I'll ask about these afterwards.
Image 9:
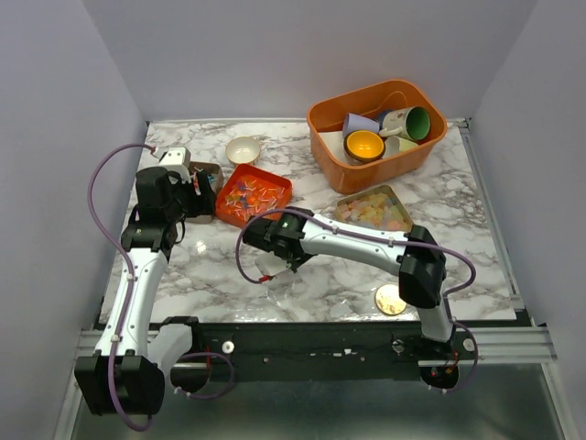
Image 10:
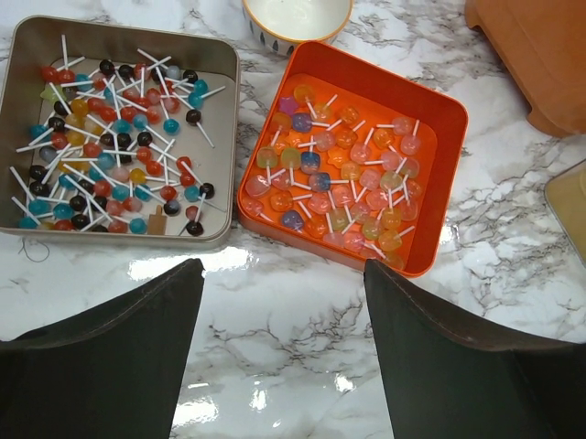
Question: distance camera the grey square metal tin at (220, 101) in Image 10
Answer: 36.6 centimetres.

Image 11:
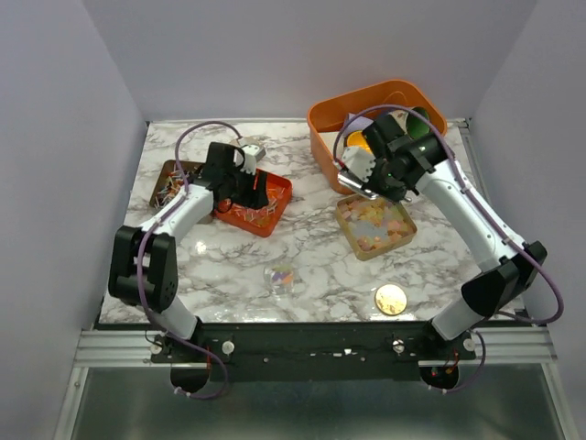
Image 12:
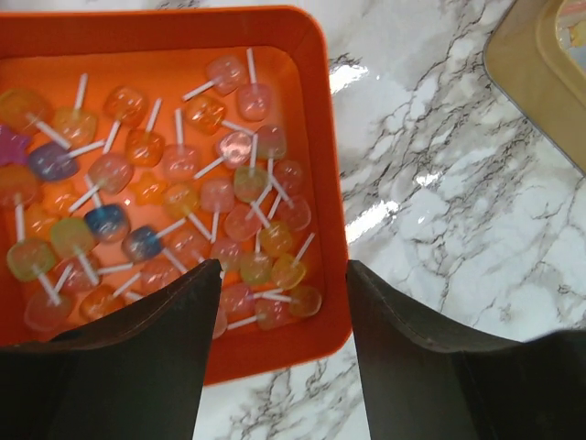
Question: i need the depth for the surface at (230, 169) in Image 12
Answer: 22.8 centimetres.

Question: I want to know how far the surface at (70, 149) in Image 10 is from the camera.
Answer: 32.7 centimetres.

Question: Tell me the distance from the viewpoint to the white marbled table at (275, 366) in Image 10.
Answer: 33.3 centimetres.

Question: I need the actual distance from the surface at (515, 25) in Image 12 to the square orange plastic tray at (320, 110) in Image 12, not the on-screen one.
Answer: 15.9 centimetres.

